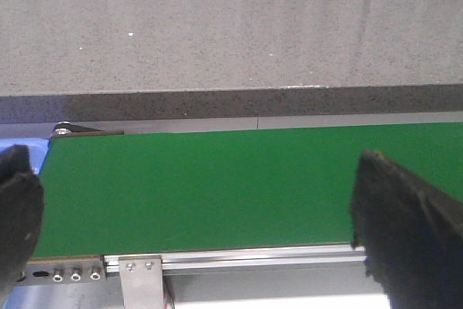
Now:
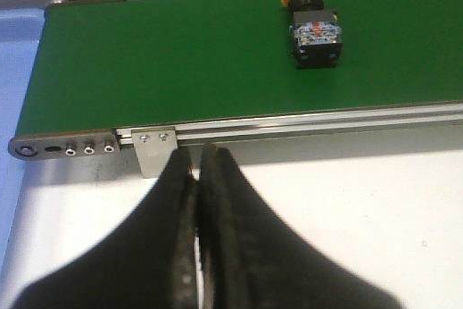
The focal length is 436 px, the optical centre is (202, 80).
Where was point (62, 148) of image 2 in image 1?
[50, 274]
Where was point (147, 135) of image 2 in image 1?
[134, 263]
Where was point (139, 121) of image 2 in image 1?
[127, 248]
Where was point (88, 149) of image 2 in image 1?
[75, 276]
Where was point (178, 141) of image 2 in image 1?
[163, 271]
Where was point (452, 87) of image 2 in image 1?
hidden
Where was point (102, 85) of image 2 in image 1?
[95, 211]
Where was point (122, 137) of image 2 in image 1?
[109, 265]
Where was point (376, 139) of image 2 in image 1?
[354, 279]
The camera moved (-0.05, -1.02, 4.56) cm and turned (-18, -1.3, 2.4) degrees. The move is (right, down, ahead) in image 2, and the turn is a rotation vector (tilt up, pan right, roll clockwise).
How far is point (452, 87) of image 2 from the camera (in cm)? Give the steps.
In image 1: hidden, so can't triangulate
Depth ≈ 33.3 cm
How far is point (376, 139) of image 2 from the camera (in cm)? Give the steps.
In image 1: (354, 279)
Lens distortion: small
Without the rotation = (354, 279) rotated by (18, 1.3, -2.4) degrees = (357, 125)
Parallax in x = 357 - 376 = -19 px
Pixels from centre = 357 - 202 = 155 px
Depth = (focal length * move right - pixels from centre * move ahead) / parallax = (436 * (-0.05) - 155 * 4.56) / (-19) = (-21.8 - 706.8) / (-19) = -728.6 / (-19) = 38.3 cm
